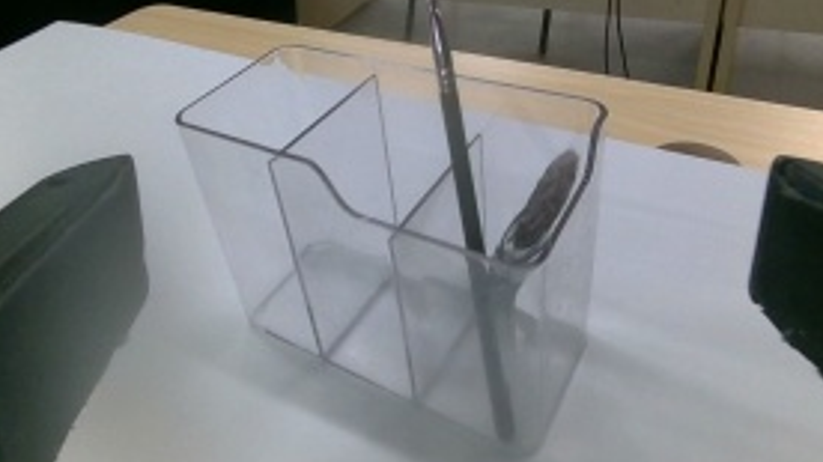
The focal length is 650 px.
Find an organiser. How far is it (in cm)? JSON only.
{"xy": [454, 323], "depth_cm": 18.6}
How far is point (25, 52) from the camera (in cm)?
53.6
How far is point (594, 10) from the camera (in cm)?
145.6
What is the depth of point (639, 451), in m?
0.20
